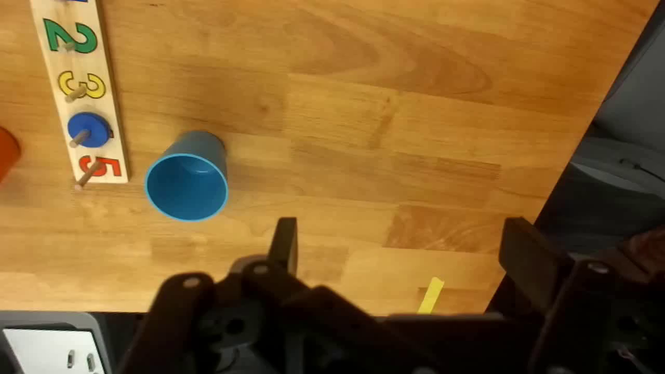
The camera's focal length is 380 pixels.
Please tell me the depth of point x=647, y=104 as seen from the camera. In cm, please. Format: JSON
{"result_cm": 90.5}
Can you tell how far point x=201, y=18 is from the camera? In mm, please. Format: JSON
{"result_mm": 371}
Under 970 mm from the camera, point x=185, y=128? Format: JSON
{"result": true}
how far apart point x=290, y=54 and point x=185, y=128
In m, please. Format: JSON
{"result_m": 0.143}
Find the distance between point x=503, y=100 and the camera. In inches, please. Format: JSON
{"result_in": 18.3}
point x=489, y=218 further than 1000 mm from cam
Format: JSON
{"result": false}
